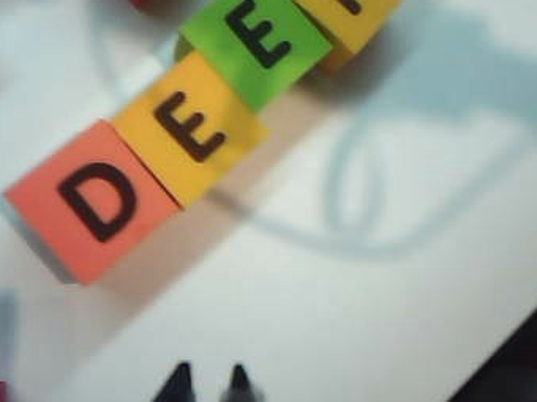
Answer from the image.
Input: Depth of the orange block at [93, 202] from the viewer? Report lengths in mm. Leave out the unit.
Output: 296
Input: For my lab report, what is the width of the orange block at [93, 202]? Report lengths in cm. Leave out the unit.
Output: 4.9
